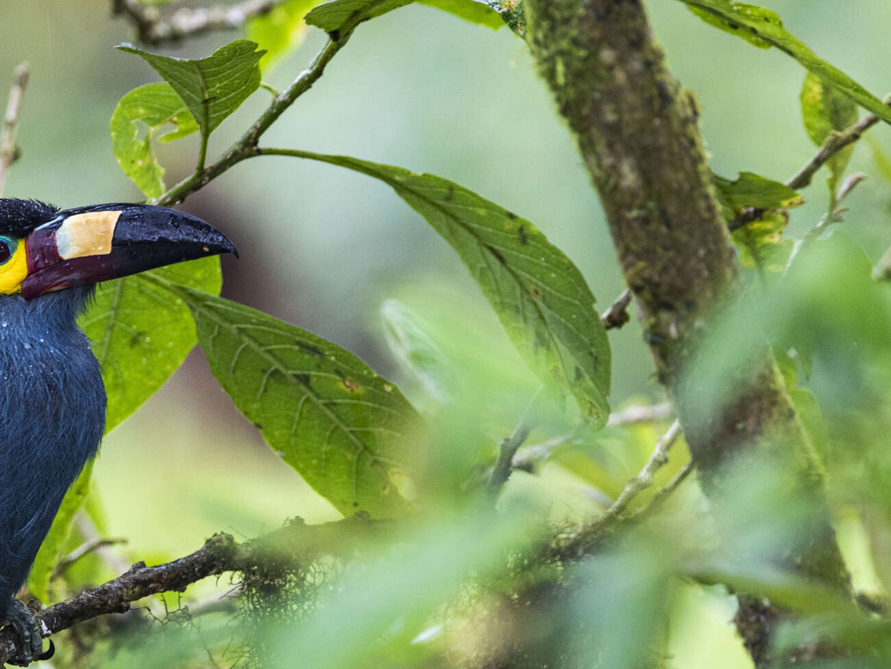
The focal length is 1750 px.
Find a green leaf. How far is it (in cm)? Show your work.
Pixel: (514, 281)
Edge pixels: (275, 148), (609, 388)
Apparent span = √((609 - 275)² + (388 - 148)²) = 411 px
Physical span ≈ 18.0 cm
Depth = focal length · physical span / apparent span = 1750 · 18.0 / 411 = 76.6 cm
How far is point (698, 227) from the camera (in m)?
0.60
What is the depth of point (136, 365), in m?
0.92
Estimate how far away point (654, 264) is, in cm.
60.2
